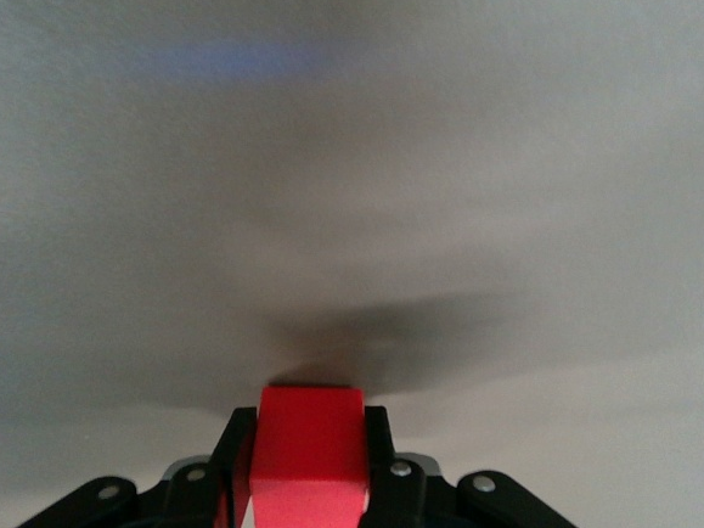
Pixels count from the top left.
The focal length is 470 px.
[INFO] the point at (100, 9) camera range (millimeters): 92
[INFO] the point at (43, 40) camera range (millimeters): 95
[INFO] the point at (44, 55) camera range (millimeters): 97
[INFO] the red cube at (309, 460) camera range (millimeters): 136
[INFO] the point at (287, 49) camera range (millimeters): 99
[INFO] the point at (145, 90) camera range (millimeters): 102
